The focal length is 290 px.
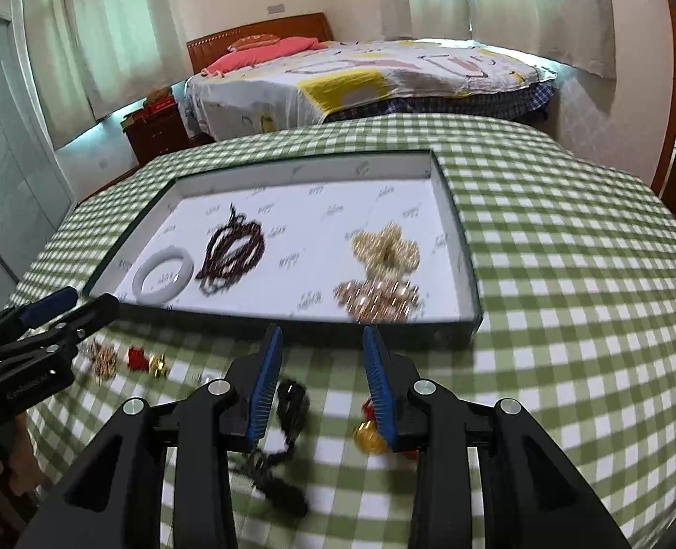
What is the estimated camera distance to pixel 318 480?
0.125 m

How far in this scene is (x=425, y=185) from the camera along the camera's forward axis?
290 mm

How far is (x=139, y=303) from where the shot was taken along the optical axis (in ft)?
0.585

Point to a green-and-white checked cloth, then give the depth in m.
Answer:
[558, 264], 0.196 m

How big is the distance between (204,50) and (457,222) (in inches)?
103.51

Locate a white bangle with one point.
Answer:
[163,275]

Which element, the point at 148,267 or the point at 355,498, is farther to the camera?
the point at 148,267

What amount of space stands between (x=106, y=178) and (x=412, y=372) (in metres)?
2.841

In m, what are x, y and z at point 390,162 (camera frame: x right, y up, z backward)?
(0.057, 0.120, -0.292)

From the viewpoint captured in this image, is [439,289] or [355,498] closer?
[355,498]

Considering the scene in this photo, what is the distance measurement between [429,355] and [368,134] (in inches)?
13.32

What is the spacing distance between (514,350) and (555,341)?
3.5 centimetres

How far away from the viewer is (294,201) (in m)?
0.301

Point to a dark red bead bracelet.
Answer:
(231,252)

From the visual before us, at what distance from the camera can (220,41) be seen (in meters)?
1.710

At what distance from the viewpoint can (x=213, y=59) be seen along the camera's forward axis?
1771 mm

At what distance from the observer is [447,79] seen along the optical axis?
677 millimetres

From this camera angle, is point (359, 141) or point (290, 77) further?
point (290, 77)

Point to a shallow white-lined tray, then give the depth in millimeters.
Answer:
(464, 259), 178 millimeters

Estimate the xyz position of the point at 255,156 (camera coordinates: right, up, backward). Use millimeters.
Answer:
(-130, 186, -420)

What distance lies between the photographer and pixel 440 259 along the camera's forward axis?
217mm

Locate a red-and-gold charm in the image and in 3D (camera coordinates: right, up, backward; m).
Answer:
[142, 361], at (-0.147, -0.068, -0.178)
